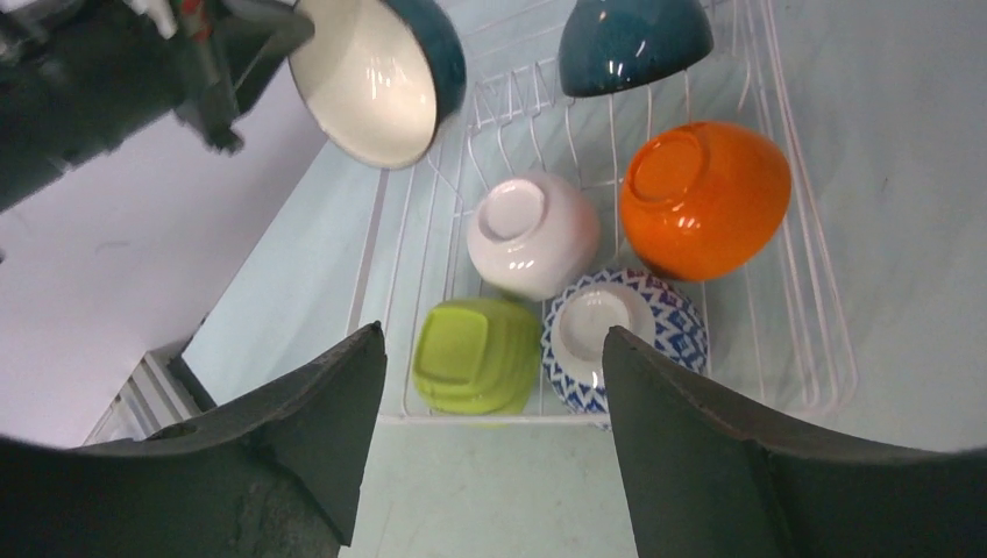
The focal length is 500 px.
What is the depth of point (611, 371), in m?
0.14
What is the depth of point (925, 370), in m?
0.29
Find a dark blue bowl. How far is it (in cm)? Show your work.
Pixel: (636, 41)
Edges: (559, 48), (711, 48)
Apparent size = 711 - 559 = 152 px
Physical size ≈ 11.4 cm
Depth = focal length * physical size / apparent size = 500 * 11.4 / 152 = 37.5 cm
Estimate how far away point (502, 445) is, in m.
0.40
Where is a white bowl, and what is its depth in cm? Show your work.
Pixel: (532, 237)
Edges: (496, 285), (571, 186)
Apparent size = sqrt((571 - 496)^2 + (285 - 186)^2) = 124 px
Physical size ≈ 9.6 cm
Depth = focal length * physical size / apparent size = 500 * 9.6 / 124 = 38.7 cm
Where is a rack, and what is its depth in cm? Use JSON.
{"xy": [525, 128], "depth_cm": 52.7}
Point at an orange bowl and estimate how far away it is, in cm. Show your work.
Pixel: (708, 180)
Edges: (619, 201), (788, 201)
Apparent size = 788 - 619 = 169 px
Physical size ≈ 10.3 cm
Depth = focal length * physical size / apparent size = 500 * 10.3 / 169 = 30.5 cm
